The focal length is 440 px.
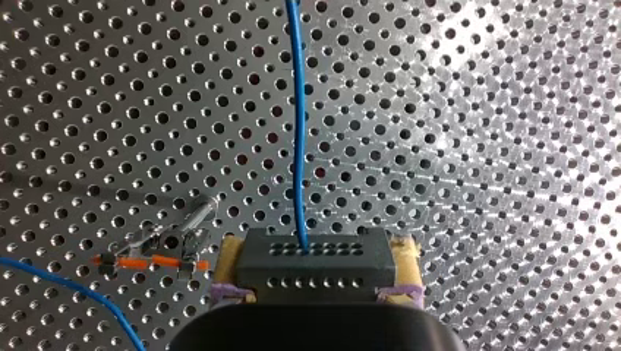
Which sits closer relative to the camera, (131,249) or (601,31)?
(131,249)

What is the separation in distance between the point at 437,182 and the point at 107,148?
24.4 centimetres

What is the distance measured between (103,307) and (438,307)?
0.835 ft

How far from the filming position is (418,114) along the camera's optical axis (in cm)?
33.6

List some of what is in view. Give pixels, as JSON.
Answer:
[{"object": "thin blue cable", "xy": [298, 146]}, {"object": "small rigid connector", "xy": [315, 256]}]

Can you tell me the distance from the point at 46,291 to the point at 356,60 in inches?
11.18

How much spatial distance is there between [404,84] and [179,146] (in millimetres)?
174

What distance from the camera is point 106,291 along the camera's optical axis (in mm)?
326

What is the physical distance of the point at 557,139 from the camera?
0.35 meters

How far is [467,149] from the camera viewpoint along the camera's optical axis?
0.34 metres

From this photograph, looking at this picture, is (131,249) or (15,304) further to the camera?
(15,304)

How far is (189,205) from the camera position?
32.4cm

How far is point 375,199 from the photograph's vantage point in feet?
1.10

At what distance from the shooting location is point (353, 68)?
12.90 inches

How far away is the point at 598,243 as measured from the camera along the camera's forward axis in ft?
1.19

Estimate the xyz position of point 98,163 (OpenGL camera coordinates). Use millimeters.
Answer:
(-155, 18, -322)

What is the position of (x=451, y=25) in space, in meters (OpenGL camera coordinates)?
(0.105, 0.122, -0.333)
